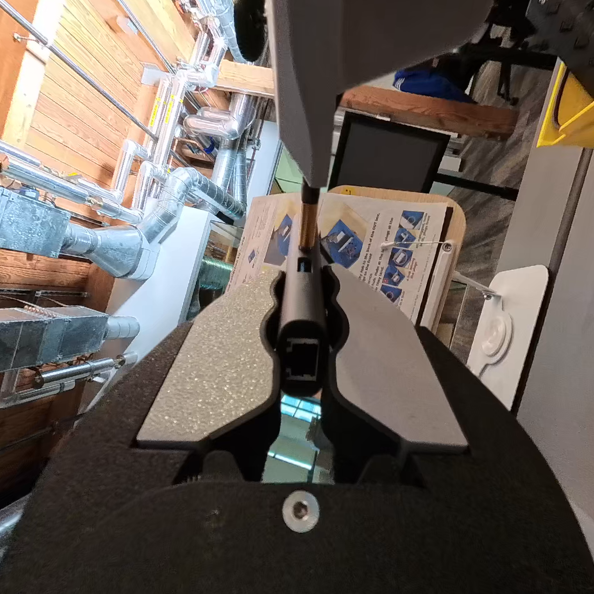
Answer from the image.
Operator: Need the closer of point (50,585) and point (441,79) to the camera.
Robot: point (50,585)
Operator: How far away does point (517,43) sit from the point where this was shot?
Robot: about 2.47 m
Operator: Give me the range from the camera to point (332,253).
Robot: about 0.51 m
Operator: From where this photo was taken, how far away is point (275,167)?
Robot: about 4.25 m
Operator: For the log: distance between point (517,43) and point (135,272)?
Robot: about 3.74 m
